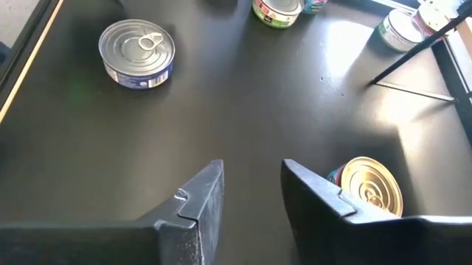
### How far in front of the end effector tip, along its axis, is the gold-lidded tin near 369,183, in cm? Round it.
About 16 centimeters.

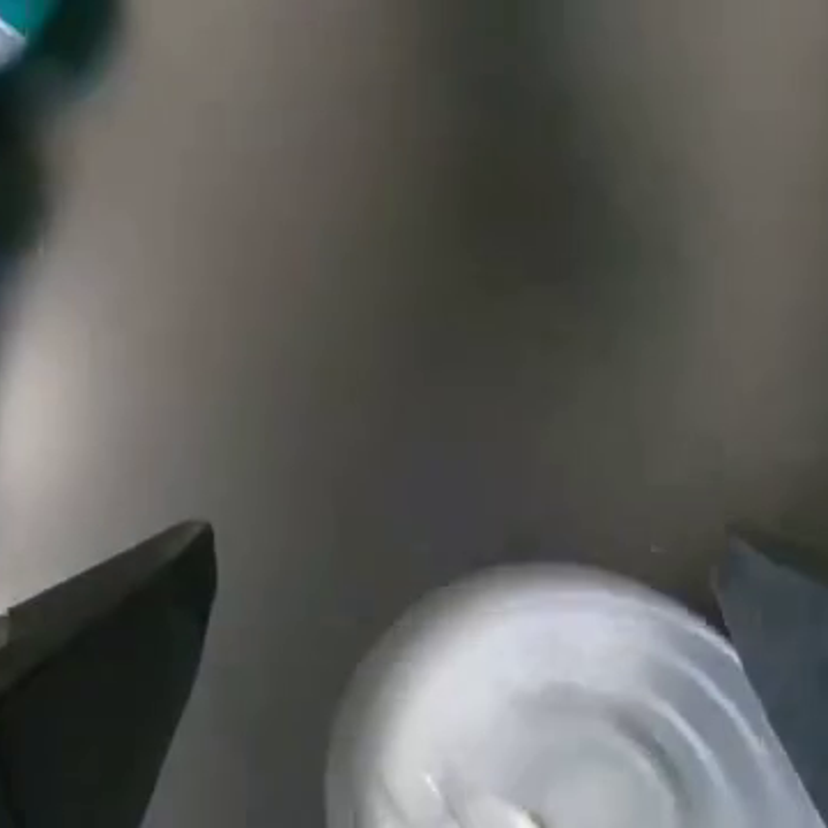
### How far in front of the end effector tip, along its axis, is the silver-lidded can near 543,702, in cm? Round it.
About 3 centimeters.

